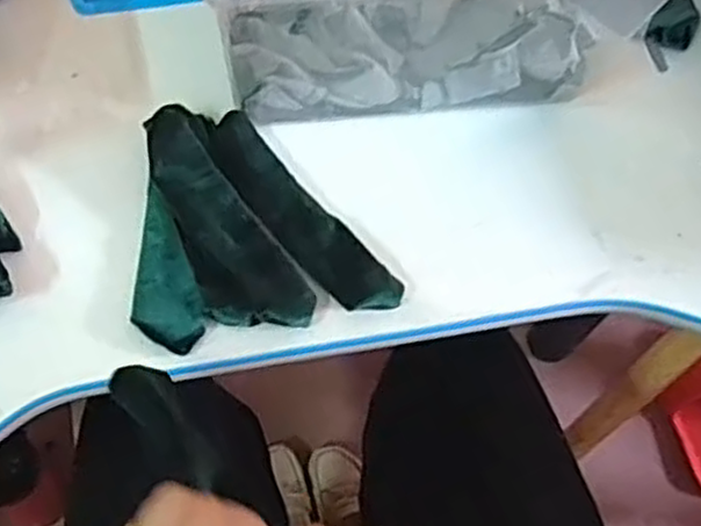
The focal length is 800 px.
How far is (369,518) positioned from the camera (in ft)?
2.29

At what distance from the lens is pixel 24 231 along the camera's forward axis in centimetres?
50.4

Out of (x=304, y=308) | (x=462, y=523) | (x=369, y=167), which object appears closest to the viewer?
(x=304, y=308)

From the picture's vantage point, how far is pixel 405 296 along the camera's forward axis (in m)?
0.52

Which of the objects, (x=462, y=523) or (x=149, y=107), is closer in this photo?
(x=149, y=107)

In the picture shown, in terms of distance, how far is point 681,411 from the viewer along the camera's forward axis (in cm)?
123.0

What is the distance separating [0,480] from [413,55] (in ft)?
2.13

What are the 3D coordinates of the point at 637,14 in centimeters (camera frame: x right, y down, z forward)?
(21.4, -18.8, 62.8)

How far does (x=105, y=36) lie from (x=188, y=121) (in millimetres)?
126

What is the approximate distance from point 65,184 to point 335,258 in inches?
7.54

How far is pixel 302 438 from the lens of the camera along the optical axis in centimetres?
111.5

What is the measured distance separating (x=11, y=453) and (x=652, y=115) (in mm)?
726

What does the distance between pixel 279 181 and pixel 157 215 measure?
0.08 metres

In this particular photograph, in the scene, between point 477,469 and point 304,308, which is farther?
point 477,469

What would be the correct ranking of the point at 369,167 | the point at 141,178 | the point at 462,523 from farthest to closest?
the point at 462,523, the point at 369,167, the point at 141,178

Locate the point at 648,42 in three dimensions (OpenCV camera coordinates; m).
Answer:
(0.228, -0.171, 0.647)

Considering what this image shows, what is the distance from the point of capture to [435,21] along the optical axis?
59.2 centimetres

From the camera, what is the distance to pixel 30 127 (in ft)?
1.78

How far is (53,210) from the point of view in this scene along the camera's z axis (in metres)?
0.52

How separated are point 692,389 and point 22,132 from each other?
1049 millimetres

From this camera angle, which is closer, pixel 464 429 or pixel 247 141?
pixel 247 141

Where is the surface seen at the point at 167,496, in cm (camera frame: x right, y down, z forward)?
(-7.0, 8.9, 30.2)

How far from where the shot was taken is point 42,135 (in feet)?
1.78
